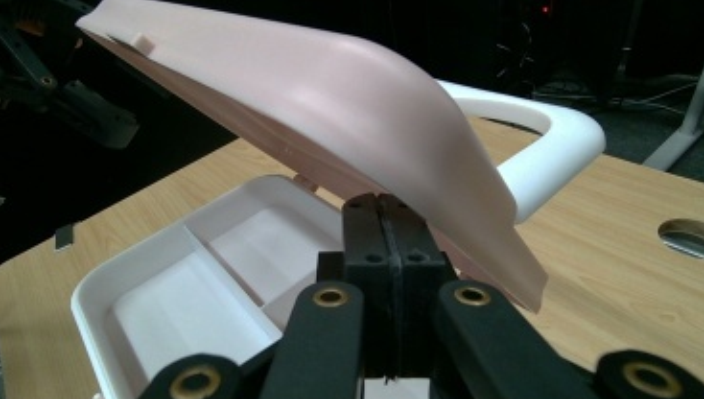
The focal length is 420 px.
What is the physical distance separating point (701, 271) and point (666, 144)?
145.1 centimetres

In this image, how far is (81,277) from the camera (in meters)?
0.46

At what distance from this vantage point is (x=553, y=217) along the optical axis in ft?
1.37

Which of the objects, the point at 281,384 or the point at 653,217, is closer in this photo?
the point at 281,384

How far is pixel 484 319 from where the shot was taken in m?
0.07

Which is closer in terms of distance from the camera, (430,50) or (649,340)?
(649,340)

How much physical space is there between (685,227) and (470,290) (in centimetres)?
43.0

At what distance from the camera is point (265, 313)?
22.1cm

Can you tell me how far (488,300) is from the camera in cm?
7.0

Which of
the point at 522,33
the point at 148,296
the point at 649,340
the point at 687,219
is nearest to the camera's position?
the point at 148,296

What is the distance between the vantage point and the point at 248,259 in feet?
0.93

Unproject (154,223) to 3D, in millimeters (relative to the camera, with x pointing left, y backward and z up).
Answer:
(245, -511, -30)

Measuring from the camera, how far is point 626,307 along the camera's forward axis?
0.33m

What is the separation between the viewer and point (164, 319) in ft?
0.83

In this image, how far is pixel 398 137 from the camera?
0.08m

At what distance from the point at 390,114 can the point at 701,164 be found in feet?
5.93

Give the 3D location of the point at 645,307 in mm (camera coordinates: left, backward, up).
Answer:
(-228, -327, -84)

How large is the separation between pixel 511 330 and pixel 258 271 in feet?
0.75

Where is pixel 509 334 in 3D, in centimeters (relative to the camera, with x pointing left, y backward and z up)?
(-2.3, -6.1, -2.0)

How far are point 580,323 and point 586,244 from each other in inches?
3.51

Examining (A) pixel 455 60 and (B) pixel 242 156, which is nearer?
(B) pixel 242 156

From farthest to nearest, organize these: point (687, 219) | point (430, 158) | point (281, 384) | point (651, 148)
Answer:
point (651, 148) > point (687, 219) > point (430, 158) > point (281, 384)

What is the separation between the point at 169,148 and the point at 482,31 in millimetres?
1307
